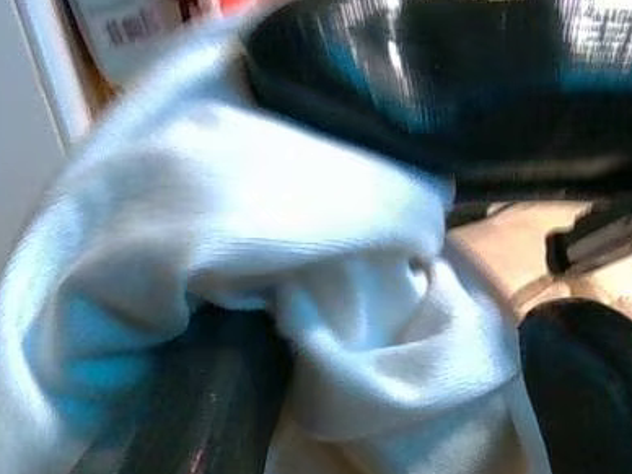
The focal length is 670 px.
Say the depth of the spot at (54, 401). Answer in mm. Reply in plain English.
Answer: I'd estimate 81mm.
the depth at the spot at (235, 412), in mm? Reply in plain English.
Answer: Close to 72mm.
Taking 110mm as the threshold, is the spot at (266, 294) beyond it from the camera?
Answer: No.
